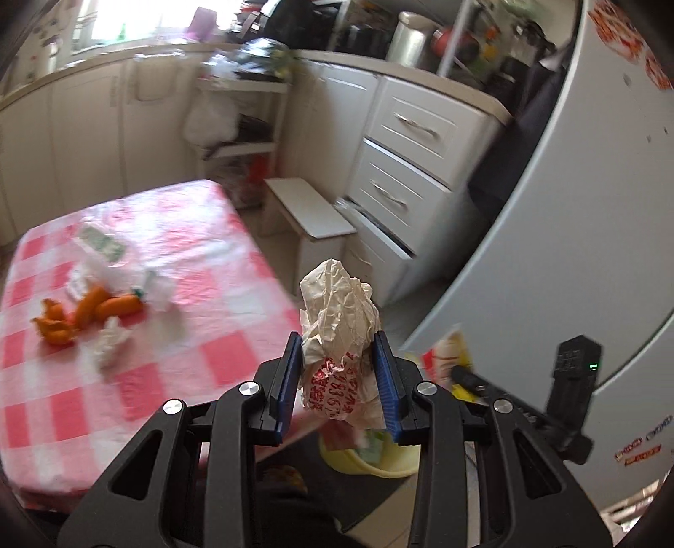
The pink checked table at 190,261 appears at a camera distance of 333 mm.
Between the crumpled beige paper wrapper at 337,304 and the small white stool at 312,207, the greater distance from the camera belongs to the small white stool.
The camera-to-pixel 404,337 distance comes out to 881 mm.
